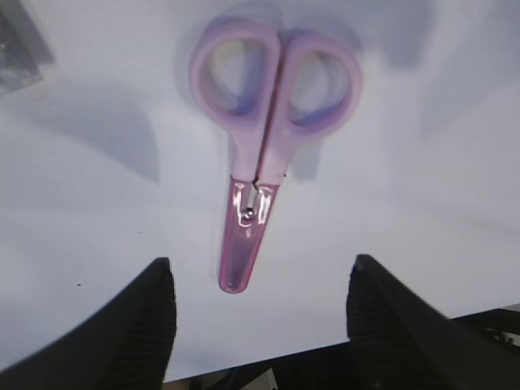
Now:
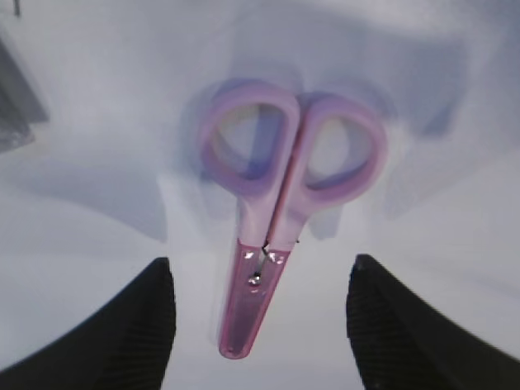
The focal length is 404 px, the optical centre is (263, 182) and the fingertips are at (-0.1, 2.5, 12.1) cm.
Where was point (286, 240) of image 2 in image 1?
[274, 174]
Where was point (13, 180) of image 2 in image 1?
[25, 119]
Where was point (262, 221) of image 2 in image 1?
[251, 156]
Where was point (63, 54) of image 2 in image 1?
out of view
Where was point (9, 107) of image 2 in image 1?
[19, 45]
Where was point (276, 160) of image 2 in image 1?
[261, 95]
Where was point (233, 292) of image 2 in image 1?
[228, 226]
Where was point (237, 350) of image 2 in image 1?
[235, 285]
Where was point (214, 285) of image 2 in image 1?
[211, 222]
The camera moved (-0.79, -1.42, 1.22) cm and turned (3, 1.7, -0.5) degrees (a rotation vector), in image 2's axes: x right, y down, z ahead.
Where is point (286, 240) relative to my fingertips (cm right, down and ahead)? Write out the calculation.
In image 1: (274, 174)
Lens distortion: small
With the camera's turn undone = (274, 174) rotated by (-3, -1.7, 0.5) degrees = (262, 195)
Disparity in y = 195 - 240 = -45 px
Pixels from centre = 195 - 182 = 13 px
Depth = (focal length * move down - pixels from centre * move ahead) / disparity = (404 * (-1.42) - 13 * 1.22) / (-45) = (-573.68 - 15.86) / (-45) = -589.54 / (-45) = 13.1 cm
Right of the camera = (x - centre x) * depth / focal length = (286 - 263) * 13.1 / 404 = 0.7 cm
Down from the camera = (y - centre y) * depth / focal length = (240 - 182) * 13.1 / 404 = 1.9 cm
From the fingertips = (right, down, depth) - fingertips = (0.7, 1.9, 13.1) - (-0.1, 2.5, 12.1) = (0.8, -0.6, 1.0) cm
Between the fingers? maybe
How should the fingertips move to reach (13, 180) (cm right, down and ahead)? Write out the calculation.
In image 1: (25, 119)
Lens distortion: small
With the camera's turn undone = (25, 119) rotated by (-3, -1.7, 0.5) degrees = (11, 137)
Disparity in y = 137 - 180 = -43 px
Pixels from centre = 137 - 182 = -45 px
Depth = (focal length * move down - pixels from centre * move ahead) / disparity = (404 * (-1.42) - (-45) * 1.22) / (-43) = (-573.68 - (-54.9)) / (-43) = -518.78 / (-43) = 12.1 cm
Right of the camera = (x - centre x) * depth / focal length = (13 - 263) * 12.1 / 404 = -7.5 cm
Down from the camera = (y - centre y) * depth / focal length = (180 - 182) * 12.1 / 404 = -0.1 cm
From the fingertips = (right, down, depth) - fingertips = (-7.5, -0.1, 12.1) - (-0.1, 2.5, 12.1) = (-7.4, -2.6, 0.0) cm
Between the fingers? no
